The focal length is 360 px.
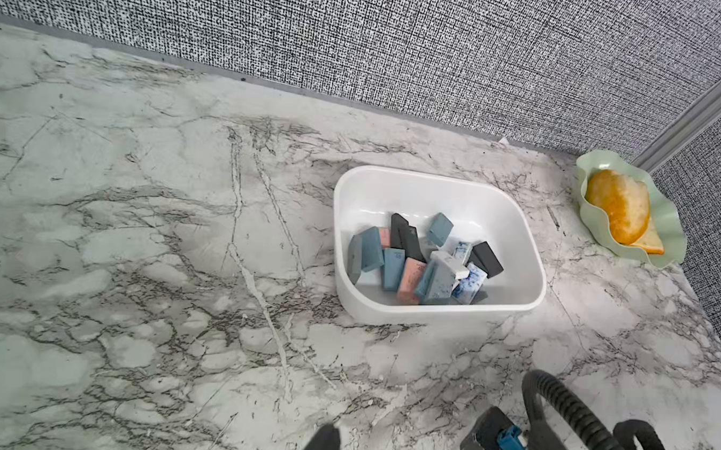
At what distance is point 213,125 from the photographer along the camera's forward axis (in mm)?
455

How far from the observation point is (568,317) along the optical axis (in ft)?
1.435

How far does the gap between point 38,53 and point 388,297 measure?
16.97 inches

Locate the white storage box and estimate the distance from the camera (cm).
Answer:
(431, 198), 44.1 cm

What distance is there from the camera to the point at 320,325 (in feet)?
1.178

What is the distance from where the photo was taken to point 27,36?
45.2 centimetres

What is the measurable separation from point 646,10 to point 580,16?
4.25 inches

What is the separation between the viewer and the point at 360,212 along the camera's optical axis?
0.433 m

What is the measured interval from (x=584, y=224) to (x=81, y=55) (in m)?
0.699

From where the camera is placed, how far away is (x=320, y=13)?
489mm

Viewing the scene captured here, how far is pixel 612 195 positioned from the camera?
502 millimetres

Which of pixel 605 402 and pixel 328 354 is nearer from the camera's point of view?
pixel 328 354

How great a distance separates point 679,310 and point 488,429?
52.9 centimetres

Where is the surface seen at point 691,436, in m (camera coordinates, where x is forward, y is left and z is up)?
(0.387, -0.428, -0.259)

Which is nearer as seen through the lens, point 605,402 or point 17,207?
point 17,207

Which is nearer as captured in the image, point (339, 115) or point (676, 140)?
point (339, 115)

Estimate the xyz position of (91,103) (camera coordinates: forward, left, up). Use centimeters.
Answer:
(43.0, 26.6, 11.5)

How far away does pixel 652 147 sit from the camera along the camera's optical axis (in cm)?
69.0
